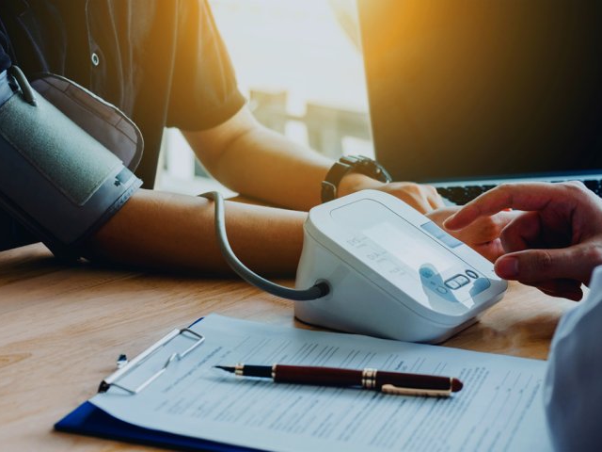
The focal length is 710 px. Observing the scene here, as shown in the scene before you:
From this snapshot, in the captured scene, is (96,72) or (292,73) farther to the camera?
(292,73)

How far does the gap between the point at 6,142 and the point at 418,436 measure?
57 cm

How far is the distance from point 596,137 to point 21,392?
88 centimetres

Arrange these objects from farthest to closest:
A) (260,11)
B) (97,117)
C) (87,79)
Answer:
(260,11)
(87,79)
(97,117)

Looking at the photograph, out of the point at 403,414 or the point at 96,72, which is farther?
the point at 96,72

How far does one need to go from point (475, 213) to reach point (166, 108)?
737 mm

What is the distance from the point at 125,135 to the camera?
962 mm

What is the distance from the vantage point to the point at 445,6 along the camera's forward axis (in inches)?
42.3

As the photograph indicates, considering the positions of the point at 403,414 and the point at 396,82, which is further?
the point at 396,82

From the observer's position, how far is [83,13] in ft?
3.49

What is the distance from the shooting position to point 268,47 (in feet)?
8.68

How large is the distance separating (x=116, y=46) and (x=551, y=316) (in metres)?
0.81

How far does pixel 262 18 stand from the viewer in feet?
8.44

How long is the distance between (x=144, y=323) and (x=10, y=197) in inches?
10.0

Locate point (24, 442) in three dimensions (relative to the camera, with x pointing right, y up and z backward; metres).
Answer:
(-0.18, -0.14, -0.45)

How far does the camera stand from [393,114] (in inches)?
44.9

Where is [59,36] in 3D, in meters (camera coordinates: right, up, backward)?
(-0.36, 0.28, -1.04)

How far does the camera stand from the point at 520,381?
0.52 meters

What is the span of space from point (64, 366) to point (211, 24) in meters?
0.94

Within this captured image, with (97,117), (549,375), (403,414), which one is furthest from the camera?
(97,117)

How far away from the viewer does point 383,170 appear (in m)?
1.08

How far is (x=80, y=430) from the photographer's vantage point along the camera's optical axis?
0.46 m

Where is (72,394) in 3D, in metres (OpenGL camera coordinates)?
(-0.17, -0.12, -0.52)
